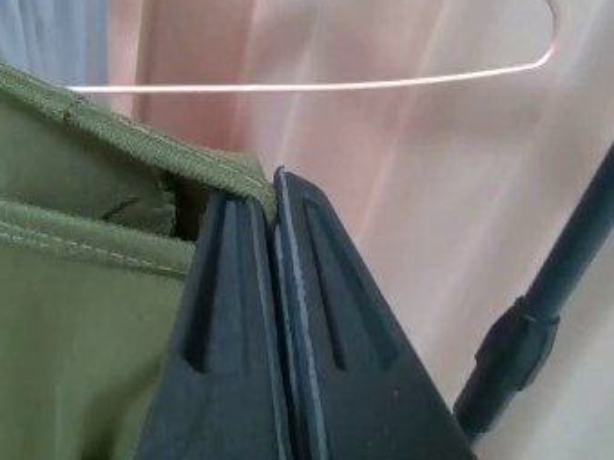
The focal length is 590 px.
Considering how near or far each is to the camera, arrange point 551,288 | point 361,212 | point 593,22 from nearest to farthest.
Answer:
point 551,288 → point 593,22 → point 361,212

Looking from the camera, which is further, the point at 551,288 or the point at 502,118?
the point at 502,118

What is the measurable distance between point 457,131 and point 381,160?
84mm

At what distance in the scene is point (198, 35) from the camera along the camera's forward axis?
2.126ft

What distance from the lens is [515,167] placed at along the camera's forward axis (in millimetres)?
606

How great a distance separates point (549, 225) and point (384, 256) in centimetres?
17.6

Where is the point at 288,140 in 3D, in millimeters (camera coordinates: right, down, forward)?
(-22, -102, 677)

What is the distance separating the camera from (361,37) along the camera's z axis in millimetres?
591

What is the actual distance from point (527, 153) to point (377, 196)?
0.520ft

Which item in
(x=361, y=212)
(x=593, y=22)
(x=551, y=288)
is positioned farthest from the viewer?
(x=361, y=212)

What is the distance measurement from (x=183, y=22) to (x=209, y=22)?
3.3 cm

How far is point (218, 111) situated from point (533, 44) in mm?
339

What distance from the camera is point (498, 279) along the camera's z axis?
2.205 feet

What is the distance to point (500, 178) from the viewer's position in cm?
61.6

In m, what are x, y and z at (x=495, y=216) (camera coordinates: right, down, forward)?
(0.192, -0.014, 0.639)

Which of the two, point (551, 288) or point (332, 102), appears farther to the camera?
point (332, 102)

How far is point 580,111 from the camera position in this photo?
1.838ft

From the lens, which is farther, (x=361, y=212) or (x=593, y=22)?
(x=361, y=212)

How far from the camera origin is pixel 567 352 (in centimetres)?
68.9

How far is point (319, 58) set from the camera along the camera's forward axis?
616 mm

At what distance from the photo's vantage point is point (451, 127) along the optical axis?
0.608m

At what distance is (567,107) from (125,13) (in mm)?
483

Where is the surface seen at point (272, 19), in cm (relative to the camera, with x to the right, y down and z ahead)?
(-3.6, -22.0, 61.0)
